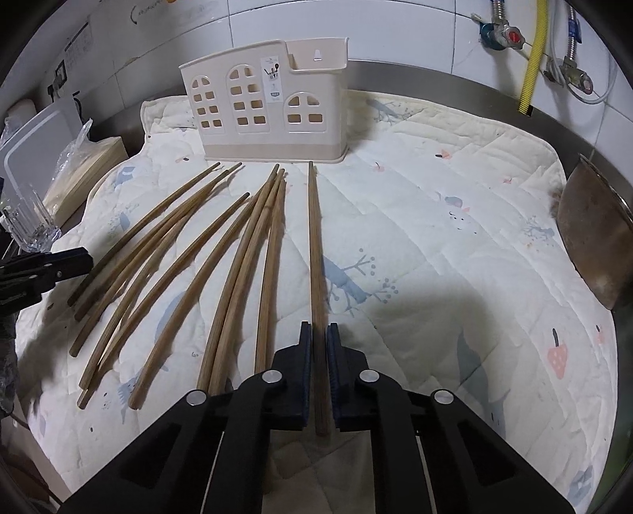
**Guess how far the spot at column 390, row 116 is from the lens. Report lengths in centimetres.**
Approx. 27.2 centimetres

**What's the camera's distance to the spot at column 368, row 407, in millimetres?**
Approx. 67 millimetres

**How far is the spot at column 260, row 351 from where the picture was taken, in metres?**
Approx. 0.122 metres

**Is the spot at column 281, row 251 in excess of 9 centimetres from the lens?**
Yes

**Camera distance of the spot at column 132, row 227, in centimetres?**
Approx. 20.0 centimetres

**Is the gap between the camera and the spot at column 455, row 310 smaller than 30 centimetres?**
Yes

